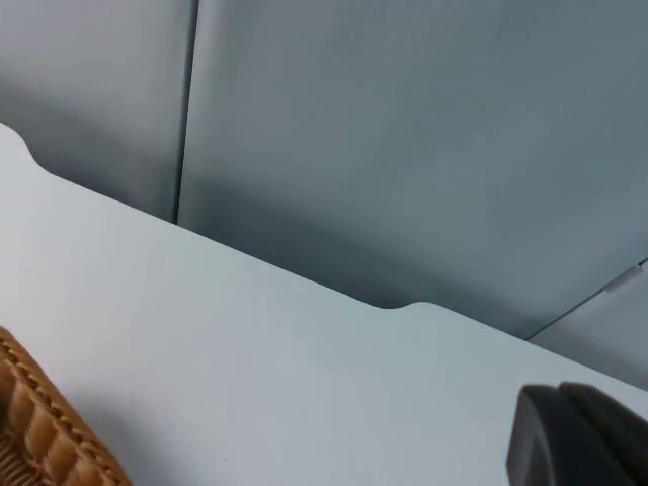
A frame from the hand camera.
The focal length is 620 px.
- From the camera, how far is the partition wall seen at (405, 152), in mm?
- 488 mm, roughly.
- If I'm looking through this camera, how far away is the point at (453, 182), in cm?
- I'd estimate 49.9 cm.
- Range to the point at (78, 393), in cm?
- It's about 47.4 cm away.
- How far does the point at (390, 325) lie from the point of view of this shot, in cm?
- It's about 58.0 cm away.
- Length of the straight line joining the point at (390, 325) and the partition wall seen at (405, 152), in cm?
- approx 17.3 cm
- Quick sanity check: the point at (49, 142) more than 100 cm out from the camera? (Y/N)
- N
